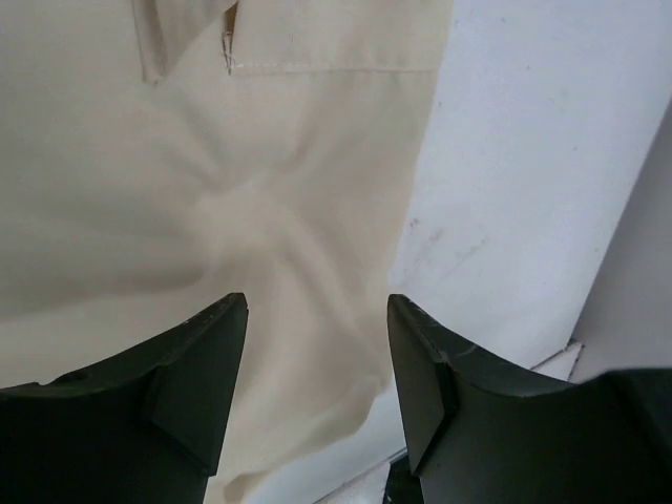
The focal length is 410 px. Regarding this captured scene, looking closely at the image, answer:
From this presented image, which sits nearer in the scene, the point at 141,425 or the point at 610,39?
the point at 141,425

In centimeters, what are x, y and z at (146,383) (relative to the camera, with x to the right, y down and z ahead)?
(-3.4, 2.2, 7.2)

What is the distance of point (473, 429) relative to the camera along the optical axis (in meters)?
0.06

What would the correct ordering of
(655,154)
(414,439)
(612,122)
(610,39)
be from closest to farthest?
1. (414,439)
2. (610,39)
3. (612,122)
4. (655,154)

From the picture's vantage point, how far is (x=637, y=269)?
0.55 metres

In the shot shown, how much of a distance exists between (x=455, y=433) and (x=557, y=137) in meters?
0.34

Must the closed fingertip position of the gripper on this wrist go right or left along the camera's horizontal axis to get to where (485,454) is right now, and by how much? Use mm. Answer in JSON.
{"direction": "right", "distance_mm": 28}

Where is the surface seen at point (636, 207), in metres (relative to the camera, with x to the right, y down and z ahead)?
(0.381, -0.065, 0.520)

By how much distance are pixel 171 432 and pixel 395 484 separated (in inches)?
16.96

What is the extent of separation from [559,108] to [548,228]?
0.12m

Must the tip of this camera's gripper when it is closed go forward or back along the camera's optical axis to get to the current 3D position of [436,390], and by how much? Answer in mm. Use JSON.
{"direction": "back", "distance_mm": 66}

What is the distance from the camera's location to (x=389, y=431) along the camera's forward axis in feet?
1.30

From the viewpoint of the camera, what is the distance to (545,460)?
4.9 centimetres

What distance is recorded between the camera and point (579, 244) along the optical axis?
1.533ft

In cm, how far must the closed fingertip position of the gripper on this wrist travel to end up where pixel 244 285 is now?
6.7

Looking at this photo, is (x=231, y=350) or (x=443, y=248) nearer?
(x=231, y=350)

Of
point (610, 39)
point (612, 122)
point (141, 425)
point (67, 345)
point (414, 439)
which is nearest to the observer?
point (141, 425)

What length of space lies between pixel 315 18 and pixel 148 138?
0.288ft

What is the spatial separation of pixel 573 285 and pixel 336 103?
1.446 feet

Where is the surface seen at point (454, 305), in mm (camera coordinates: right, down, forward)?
(102, 42, 364)

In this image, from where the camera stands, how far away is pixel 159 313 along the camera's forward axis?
0.17 metres

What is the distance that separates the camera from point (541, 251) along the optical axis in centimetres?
41.8

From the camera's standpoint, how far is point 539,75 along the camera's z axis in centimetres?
29.4

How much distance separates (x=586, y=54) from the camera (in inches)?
12.44

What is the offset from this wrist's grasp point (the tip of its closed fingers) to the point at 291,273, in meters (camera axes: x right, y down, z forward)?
(-0.020, -0.008, 0.075)

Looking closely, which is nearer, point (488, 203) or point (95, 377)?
point (95, 377)

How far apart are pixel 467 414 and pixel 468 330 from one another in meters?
0.35
